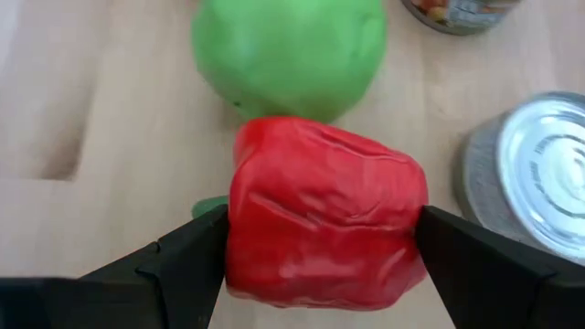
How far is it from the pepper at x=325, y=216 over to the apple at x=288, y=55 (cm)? 6.0 centimetres
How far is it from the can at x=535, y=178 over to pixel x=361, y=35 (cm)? 10.3 centimetres
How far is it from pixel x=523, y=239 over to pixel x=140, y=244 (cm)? 18.2 centimetres
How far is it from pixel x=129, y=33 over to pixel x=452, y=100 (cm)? 19.4 centimetres
